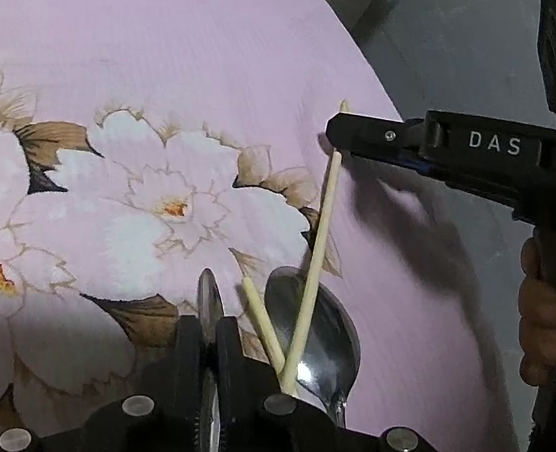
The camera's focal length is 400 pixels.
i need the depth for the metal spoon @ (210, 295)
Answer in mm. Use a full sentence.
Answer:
Seen from the camera, the metal spoon @ (210, 295) lies at a depth of 131 mm.
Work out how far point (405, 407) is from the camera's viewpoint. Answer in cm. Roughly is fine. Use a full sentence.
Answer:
Relative to the camera, point (405, 407) sits at a depth of 15 cm.
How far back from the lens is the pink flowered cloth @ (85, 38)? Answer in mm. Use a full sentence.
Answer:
In camera coordinates, the pink flowered cloth @ (85, 38) has a depth of 161 mm.
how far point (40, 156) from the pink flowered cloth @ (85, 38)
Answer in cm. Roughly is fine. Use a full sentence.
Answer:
The 3D distance between point (40, 156) and the pink flowered cloth @ (85, 38) comes to 8 cm.
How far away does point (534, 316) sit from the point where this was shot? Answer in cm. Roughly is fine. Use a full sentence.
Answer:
From the lens, point (534, 316) is about 14 cm away.
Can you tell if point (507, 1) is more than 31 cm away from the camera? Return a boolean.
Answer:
True
